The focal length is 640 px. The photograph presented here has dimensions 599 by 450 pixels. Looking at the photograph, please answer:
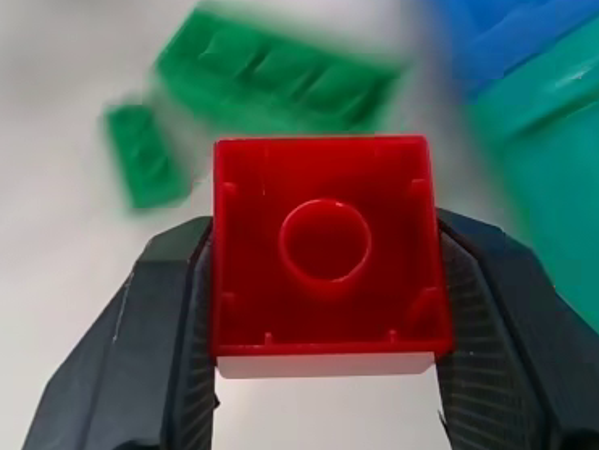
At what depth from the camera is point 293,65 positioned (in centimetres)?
18.2

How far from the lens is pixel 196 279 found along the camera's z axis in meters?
0.077

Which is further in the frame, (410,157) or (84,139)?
(84,139)

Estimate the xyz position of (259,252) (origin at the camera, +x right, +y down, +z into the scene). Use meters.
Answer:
(-0.006, 0.004, 0.088)

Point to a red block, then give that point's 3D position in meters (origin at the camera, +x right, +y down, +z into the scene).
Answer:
(326, 250), at (0.004, 0.003, 0.089)

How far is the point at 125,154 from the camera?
19.0 cm

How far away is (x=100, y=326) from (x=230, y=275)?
2.2 cm

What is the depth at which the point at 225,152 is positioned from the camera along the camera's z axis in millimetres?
94

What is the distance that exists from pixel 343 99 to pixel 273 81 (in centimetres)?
2.1

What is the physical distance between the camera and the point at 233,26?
184mm

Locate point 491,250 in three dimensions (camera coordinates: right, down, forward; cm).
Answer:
(2.3, 0.3, 7.8)

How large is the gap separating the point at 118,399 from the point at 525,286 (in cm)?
4.5

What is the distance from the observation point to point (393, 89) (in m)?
0.178

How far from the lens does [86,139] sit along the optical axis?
0.199 m

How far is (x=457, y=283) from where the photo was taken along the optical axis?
8.0 centimetres

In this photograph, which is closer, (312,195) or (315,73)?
(312,195)

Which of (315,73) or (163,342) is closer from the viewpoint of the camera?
(163,342)

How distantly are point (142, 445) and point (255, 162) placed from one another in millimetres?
45
